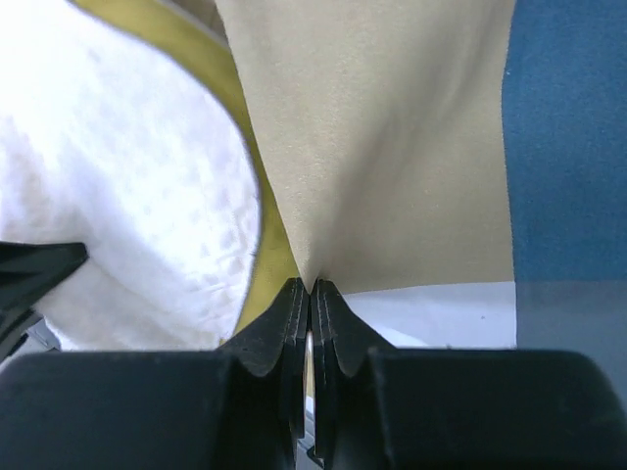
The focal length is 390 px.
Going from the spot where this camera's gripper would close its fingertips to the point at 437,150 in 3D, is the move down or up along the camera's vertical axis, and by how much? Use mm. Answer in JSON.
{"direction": "up", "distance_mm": 55}

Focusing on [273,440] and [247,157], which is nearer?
[273,440]

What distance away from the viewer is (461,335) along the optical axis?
21.2 centimetres

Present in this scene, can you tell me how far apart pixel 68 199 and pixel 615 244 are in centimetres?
30.6

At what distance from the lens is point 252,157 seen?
0.634 ft

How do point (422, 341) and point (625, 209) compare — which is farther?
point (422, 341)

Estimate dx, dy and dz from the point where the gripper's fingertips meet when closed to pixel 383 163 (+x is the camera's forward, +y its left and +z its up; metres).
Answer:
(0.018, -0.034, 0.049)

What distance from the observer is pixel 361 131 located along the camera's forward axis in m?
0.160

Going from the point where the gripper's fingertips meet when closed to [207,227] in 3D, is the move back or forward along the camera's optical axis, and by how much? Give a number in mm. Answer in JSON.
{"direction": "forward", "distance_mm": 75}

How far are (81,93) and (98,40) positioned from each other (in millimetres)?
34

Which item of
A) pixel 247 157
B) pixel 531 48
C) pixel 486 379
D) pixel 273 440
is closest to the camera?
pixel 486 379

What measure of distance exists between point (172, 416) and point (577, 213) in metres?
0.176

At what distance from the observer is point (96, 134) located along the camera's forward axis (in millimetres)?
224

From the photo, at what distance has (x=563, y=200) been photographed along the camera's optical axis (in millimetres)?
157

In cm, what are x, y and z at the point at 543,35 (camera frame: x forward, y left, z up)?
(13.6, -8.3, 7.1)

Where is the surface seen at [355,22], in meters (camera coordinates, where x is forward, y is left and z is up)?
(0.149, -0.017, 0.082)

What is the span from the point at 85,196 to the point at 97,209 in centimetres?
1.1

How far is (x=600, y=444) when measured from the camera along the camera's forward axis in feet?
0.093

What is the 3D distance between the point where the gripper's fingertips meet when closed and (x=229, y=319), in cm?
11.2

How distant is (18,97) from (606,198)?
0.309 metres

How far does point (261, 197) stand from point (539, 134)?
0.422 ft

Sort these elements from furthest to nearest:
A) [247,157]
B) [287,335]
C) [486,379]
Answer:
1. [247,157]
2. [287,335]
3. [486,379]

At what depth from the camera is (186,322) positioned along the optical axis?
26.2 centimetres

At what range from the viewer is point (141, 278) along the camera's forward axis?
26.2 cm

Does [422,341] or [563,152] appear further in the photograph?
[422,341]

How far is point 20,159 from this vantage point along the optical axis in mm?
250

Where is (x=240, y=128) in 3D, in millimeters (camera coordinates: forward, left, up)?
(188, 35, 51)
